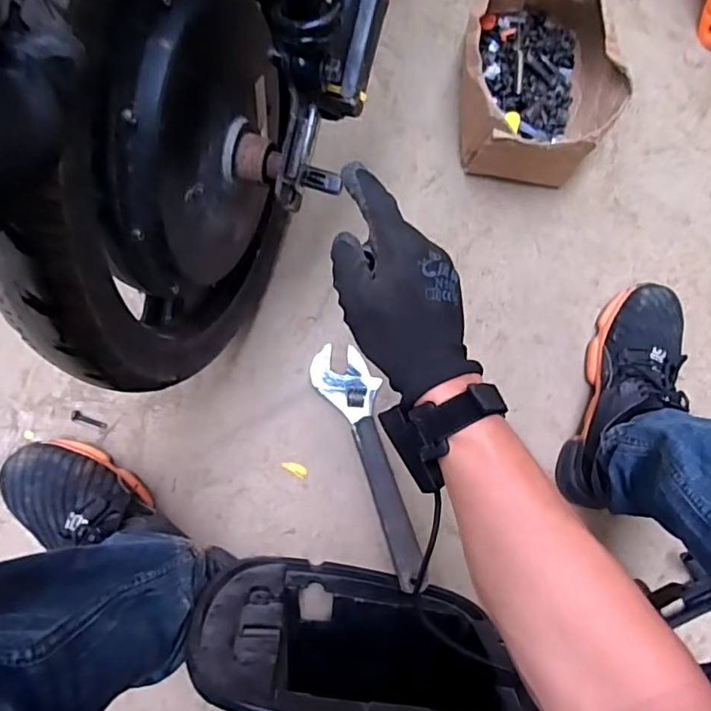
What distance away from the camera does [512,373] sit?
63.7cm

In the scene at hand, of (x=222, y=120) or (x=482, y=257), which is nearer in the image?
(x=222, y=120)

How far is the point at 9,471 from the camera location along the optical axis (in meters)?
0.530

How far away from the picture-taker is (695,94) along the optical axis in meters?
0.686

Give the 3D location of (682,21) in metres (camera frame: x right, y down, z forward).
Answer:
(0.414, -0.418, 0.691)

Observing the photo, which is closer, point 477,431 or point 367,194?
point 477,431

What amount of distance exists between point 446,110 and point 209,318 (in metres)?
0.382

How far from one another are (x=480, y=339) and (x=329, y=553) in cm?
30.7

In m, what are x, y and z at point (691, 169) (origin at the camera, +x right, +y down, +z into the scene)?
(0.432, -0.235, 0.679)

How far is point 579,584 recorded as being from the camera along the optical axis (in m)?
0.271

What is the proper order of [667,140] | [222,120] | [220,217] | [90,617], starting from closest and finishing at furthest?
1. [90,617]
2. [222,120]
3. [220,217]
4. [667,140]

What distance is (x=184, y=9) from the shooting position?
340mm

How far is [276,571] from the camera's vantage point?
0.564 metres

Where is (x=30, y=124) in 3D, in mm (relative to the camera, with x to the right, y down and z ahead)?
(-115, -81, 212)

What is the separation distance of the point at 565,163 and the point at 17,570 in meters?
0.612

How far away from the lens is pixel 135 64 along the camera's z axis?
33.0 centimetres

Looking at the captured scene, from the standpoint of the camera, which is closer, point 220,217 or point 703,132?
point 220,217

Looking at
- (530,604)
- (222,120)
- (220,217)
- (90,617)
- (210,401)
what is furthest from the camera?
(210,401)

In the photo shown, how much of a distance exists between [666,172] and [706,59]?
15.5cm

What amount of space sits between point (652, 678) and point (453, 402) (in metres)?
0.179

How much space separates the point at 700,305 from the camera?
66.6 cm

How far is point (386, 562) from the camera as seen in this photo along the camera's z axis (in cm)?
59.7

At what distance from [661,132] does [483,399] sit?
0.563 m
